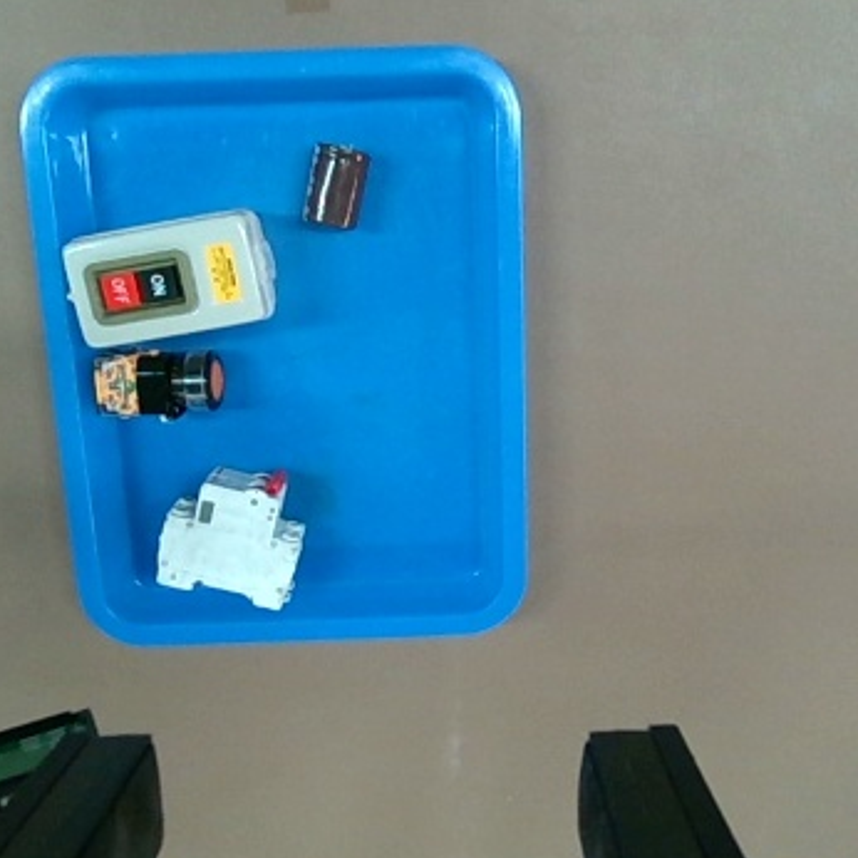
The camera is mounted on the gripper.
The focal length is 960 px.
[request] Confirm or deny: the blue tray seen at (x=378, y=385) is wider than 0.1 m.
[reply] Yes
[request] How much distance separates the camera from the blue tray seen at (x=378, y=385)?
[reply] 56.7 cm
